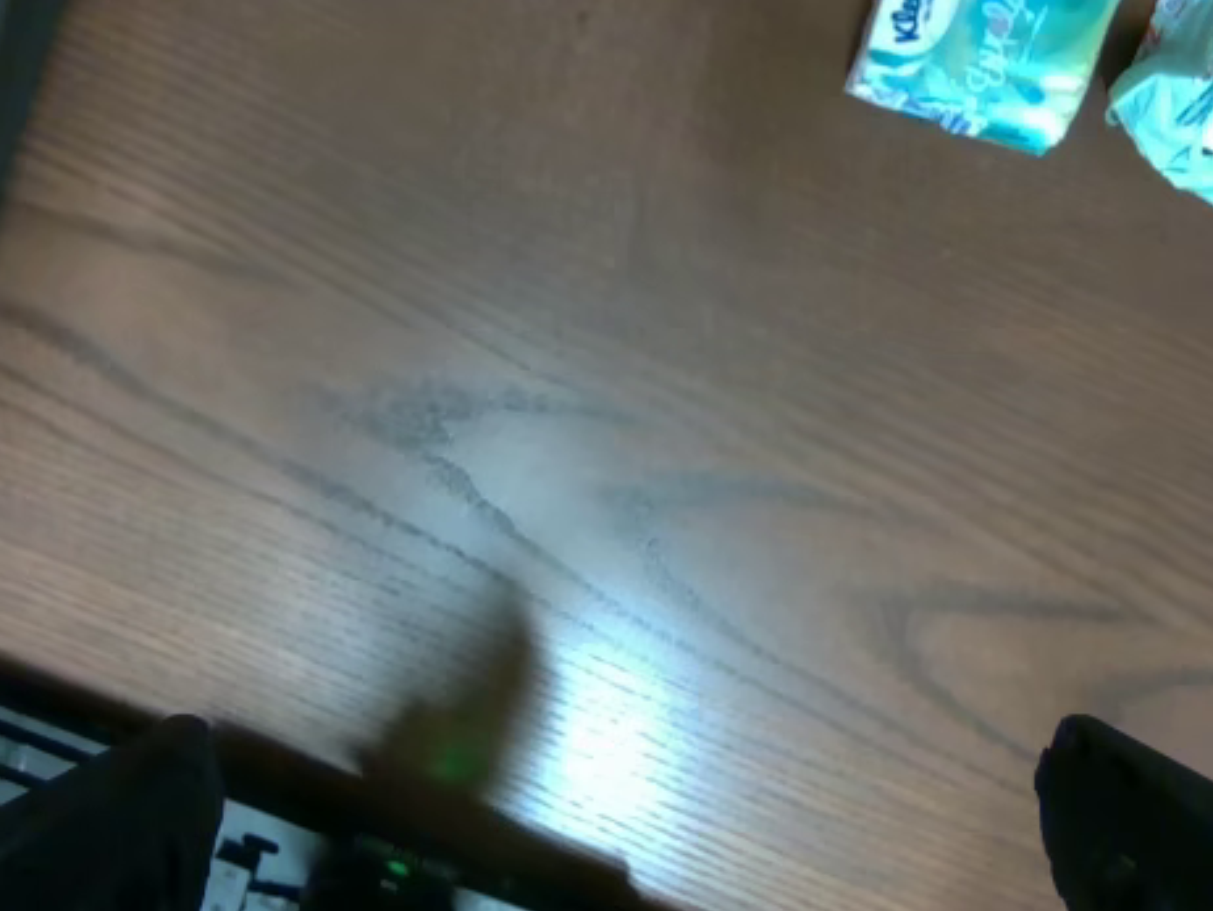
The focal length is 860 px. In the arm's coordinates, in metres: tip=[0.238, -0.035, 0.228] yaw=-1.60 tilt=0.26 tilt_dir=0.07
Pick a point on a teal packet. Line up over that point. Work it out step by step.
Teal packet: pixel (1211, 93)
Where the gripper would land: (634, 435)
Offset right in the picture ≈ 0.177 m
Offset up in the picture ≈ 0.116 m
Picture right, in the arm's axes = (cos(yaw), sin(yaw)) = (cos(-1.60), sin(-1.60)) = (-0.029, -1.000)
Picture up, in the arm's axes = (-sin(yaw), cos(yaw)) = (1.000, -0.029)
Move = offset right × picture right + offset up × picture up = 0.177 × (-0.029, -1.000) + 0.116 × (1.000, -0.029) = (0.111, -0.180) m
Target = tip + move = (0.238, -0.035) + (0.111, -0.180) = (0.349, -0.215) m
Length of the move = √(0.111² + (-0.180)²) = 0.211 m
Lined up before moving (within 0.02 m)? 0.211 ≥ 0.02, so no
